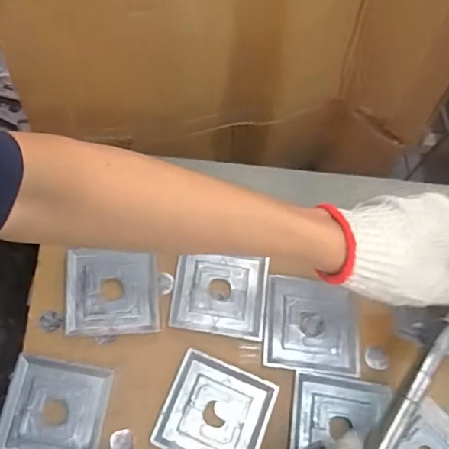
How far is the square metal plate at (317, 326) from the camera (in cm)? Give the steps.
Opposite edges: (311, 280), (311, 372)
Actual size ≈ 9.1 cm
Size in the image = 372 − 280 = 92 px
Focal length ≈ 500 px
Depth = focal length × actual size / size in the image = 500 × 9.1 / 92 = 49.5 cm
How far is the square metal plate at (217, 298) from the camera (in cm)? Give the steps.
Opposite edges: (171, 299), (264, 299)
Actual size ≈ 9.3 cm
Size in the image = 264 − 171 = 93 px
Depth = focal length × actual size / size in the image = 500 × 9.3 / 93 = 50.0 cm
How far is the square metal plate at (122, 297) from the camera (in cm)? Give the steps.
Opposite edges: (65, 294), (158, 294)
Actual size ≈ 9.3 cm
Size in the image = 158 − 65 = 93 px
Depth = focal length × actual size / size in the image = 500 × 9.3 / 93 = 50.0 cm
